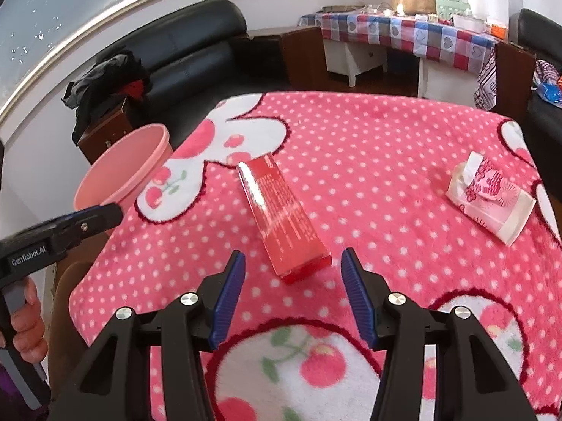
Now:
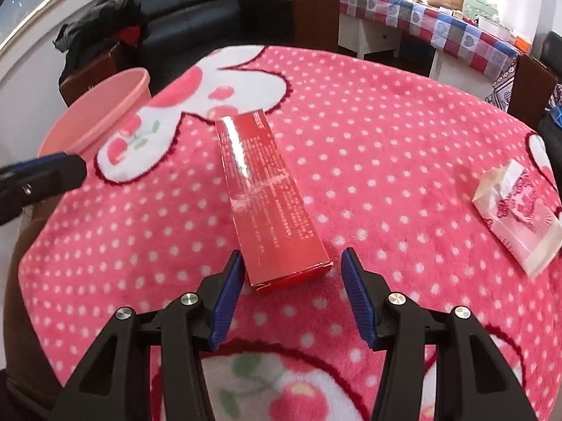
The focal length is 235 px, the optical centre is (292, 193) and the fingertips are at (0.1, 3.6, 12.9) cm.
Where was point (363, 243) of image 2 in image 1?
[357, 239]
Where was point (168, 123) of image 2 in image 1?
[194, 171]
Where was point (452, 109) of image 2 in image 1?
[425, 120]
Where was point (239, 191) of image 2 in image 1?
[261, 216]
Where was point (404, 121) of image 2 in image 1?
[384, 141]
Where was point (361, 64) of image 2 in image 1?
[345, 97]
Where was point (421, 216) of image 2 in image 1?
[402, 213]
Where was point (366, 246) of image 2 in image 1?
[359, 241]
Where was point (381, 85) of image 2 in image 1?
[363, 113]
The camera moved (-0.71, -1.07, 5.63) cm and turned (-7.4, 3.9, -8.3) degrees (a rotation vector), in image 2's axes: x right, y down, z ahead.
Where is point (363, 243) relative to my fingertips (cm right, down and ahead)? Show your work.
Same point in image 1: (357, 239)
Lens distortion: small
With the camera's turn undone = (357, 239) rotated by (7.4, -3.9, 8.3) degrees = (334, 215)
Shift in x = 334 − 363 = -29 px
Pixels from centre = 334 − 292 = 42 px
Depth = (focal length × move right − pixels from centre × move ahead) / shift = (235 × (-0.71) − 42 × 5.63) / (-29) = (-166.85 − 236.46) / (-29) = -403.31 / (-29) = 13.9 cm
Right of the camera ≈ 4.4 cm
Down from the camera ≈ 3.1 cm
From the fingertips = (right, down, depth) − fingertips = (4.4, 3.1, 13.9) − (0.1, 3.6, 12.9) = (4.3, -0.5, 1.0) cm
Between the fingers? maybe
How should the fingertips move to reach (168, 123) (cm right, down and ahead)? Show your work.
Same point in image 1: (194, 171)
Lens distortion: too large to triangulate
Estimated depth ≈ 22.1 cm
Right of the camera ≈ -13.5 cm
Down from the camera ≈ -7.7 cm
From the fingertips = (right, down, depth) − fingertips = (-13.5, -7.7, 22.1) − (0.1, 3.6, 12.9) = (-13.6, -11.3, 9.2) cm
Between the fingers? no
